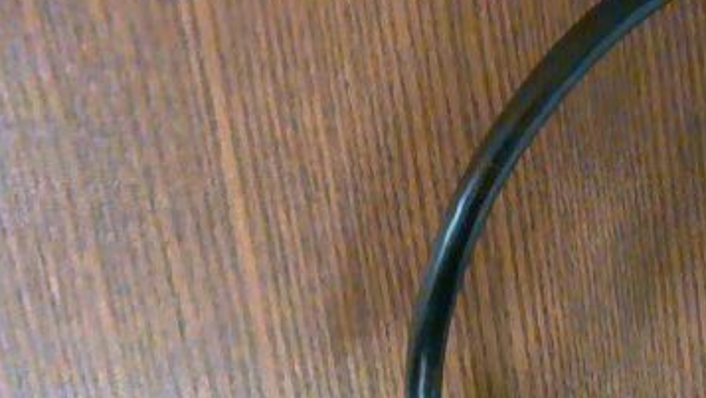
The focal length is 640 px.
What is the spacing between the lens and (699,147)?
10.5 centimetres

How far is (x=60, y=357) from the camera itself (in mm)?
125

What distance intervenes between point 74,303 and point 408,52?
0.245ft

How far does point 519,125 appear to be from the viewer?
0.10 meters

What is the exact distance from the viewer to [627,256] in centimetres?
10.8

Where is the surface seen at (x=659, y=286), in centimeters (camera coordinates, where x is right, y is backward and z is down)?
(5.5, -10.8, 1.6)

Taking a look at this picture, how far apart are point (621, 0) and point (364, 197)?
0.05 m

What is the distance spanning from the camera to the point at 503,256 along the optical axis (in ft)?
0.37

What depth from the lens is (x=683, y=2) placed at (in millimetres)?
103

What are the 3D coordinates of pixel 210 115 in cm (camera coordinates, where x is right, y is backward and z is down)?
(-2.4, -11.7, -1.4)

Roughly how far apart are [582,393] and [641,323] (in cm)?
1.7

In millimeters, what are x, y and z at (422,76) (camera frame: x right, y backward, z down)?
(12, -111, -21)

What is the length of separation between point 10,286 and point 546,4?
10.7 centimetres

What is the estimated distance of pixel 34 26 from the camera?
0.12 meters

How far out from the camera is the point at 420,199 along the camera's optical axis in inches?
4.44

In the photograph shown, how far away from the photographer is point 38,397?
0.13 metres

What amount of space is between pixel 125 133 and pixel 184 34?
2.0 centimetres

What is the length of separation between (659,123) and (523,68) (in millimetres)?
26
